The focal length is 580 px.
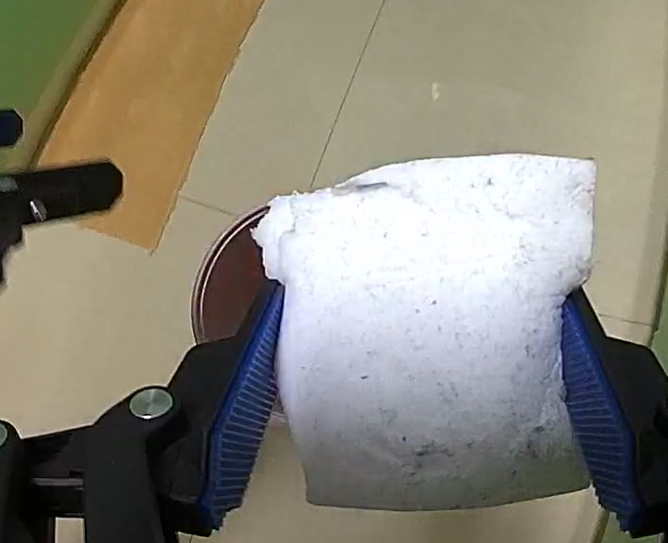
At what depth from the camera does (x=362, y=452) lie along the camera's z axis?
0.385 ft

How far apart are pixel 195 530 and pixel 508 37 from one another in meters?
0.819

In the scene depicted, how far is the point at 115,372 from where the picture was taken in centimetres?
74.7

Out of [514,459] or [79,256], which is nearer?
[514,459]

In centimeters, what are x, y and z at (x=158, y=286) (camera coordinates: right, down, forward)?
(-23.7, 2.6, 76.5)

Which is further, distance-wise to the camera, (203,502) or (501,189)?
(501,189)

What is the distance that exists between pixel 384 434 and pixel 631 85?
76.3cm

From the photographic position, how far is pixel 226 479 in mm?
80

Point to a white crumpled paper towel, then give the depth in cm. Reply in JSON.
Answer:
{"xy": [433, 329], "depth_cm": 11.5}

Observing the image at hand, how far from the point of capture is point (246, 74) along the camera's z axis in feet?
2.690

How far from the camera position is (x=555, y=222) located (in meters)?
0.117

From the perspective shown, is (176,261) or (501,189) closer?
(501,189)

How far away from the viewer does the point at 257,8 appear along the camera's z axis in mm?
848

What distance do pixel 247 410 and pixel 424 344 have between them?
0.039 meters

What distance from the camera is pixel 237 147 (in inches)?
31.15

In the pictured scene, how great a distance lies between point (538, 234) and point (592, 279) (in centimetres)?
60.0

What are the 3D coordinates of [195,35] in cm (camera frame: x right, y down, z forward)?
(-23.2, -36.7, 85.8)

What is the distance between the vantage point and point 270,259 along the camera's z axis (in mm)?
132
